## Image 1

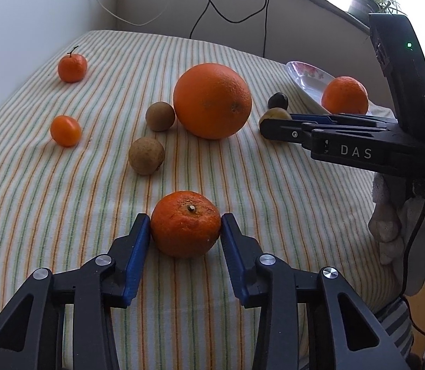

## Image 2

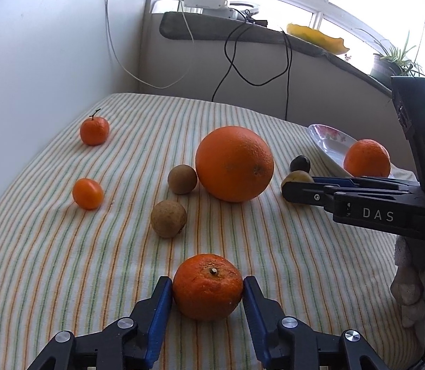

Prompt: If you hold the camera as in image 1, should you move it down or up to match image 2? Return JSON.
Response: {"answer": "up"}

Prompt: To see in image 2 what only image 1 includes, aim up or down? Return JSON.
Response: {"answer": "down"}

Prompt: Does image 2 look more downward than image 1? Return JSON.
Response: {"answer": "no"}

